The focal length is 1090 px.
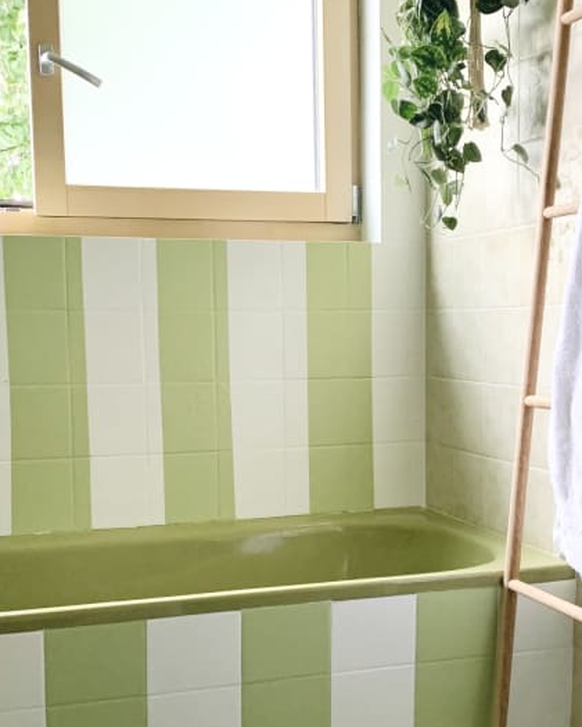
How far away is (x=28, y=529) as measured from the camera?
99.8 inches

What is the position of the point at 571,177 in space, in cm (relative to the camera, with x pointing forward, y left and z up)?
(209, -54, 36)

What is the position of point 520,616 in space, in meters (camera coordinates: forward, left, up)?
(2.00, -0.43, -0.47)

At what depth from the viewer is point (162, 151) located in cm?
276

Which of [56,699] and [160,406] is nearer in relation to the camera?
[56,699]

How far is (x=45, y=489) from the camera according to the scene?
2.54 meters

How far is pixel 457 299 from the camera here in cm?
260

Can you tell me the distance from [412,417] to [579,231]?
1.07m

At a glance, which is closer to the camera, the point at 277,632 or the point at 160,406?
the point at 277,632

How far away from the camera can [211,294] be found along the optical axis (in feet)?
8.62

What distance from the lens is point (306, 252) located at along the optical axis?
2691mm

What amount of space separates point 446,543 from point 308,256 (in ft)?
2.53

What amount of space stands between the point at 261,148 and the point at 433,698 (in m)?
1.49

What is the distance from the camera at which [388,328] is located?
276 centimetres

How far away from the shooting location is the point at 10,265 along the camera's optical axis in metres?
2.51

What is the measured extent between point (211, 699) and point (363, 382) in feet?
3.56

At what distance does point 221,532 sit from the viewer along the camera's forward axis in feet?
8.54

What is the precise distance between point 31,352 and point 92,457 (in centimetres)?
28

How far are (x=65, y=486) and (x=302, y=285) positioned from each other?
74 centimetres

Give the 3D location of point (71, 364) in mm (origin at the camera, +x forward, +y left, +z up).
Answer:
(2539, 499, -5)

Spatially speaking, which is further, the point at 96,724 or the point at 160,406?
the point at 160,406
